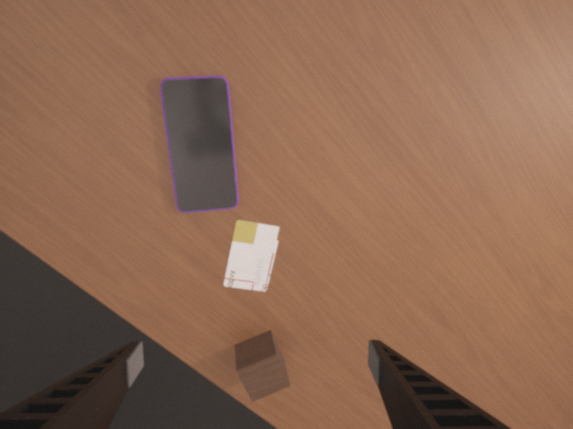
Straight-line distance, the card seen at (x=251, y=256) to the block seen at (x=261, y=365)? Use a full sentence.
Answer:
The block seen at (x=261, y=365) lies at a distance from the card seen at (x=251, y=256) of about 12.8 cm.
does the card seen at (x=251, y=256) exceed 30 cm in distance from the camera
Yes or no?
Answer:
Yes.
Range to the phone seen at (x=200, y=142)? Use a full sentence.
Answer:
Measured from the camera, the phone seen at (x=200, y=142) is 40.5 cm away.
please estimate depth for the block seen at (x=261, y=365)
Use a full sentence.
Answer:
Along the camera's viewing axis, the block seen at (x=261, y=365) is 44.9 cm out.
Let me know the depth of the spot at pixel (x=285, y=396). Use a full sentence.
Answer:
The spot at pixel (x=285, y=396) has a depth from the camera of 53.1 cm.
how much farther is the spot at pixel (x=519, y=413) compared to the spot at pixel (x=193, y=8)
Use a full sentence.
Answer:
Subtracting the depth of the spot at pixel (x=193, y=8) from that of the spot at pixel (x=519, y=413) gives 24.3 cm.
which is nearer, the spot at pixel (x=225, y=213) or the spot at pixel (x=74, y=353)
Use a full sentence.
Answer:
When the spot at pixel (x=225, y=213) and the spot at pixel (x=74, y=353) are compared by distance to the camera, the closer is the spot at pixel (x=225, y=213).
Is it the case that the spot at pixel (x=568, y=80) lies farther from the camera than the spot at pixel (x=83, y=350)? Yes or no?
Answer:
No.
